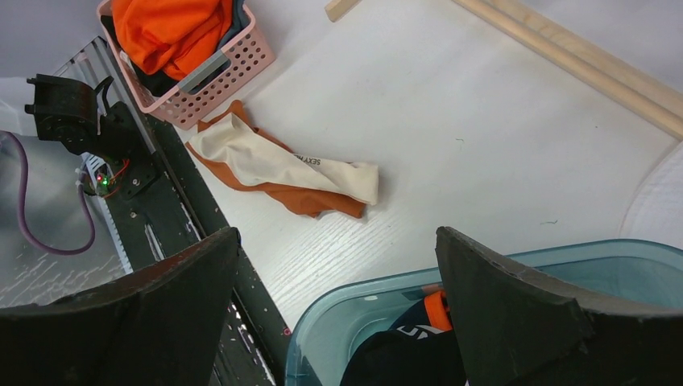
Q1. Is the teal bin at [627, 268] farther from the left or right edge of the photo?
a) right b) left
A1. b

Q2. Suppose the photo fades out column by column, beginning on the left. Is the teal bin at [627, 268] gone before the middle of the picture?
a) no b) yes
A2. a

